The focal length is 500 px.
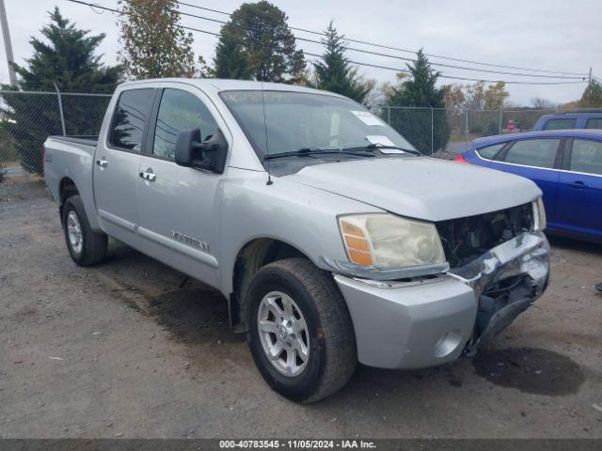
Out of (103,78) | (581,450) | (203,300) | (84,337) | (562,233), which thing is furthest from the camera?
(103,78)

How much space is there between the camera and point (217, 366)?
344 cm

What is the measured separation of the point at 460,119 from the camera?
753 inches

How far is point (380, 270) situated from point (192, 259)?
1.68m

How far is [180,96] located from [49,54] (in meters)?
11.6

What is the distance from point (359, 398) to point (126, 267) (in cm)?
352

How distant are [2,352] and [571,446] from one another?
3.73 m

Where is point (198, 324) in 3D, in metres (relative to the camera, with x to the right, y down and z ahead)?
(-0.83, 0.81, 4.13)

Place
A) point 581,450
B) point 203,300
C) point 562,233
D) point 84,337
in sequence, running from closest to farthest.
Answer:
point 581,450 → point 84,337 → point 203,300 → point 562,233

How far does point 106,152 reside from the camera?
186 inches

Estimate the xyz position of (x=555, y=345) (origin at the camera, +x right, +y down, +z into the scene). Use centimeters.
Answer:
(187, 88, 371)

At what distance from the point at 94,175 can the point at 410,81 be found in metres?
17.2

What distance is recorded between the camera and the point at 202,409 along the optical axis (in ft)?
9.66

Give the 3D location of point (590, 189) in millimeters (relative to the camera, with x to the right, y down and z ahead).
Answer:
(3304, -414, 5766)

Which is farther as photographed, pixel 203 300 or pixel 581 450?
pixel 203 300

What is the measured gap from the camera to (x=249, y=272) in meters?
3.37

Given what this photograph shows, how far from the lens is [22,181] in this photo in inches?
468

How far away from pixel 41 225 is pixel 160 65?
727 centimetres

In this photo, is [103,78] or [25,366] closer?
[25,366]

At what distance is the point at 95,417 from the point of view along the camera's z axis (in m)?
2.88

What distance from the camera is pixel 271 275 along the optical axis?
9.53ft

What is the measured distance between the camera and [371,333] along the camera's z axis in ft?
8.32

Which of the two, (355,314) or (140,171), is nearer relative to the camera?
(355,314)
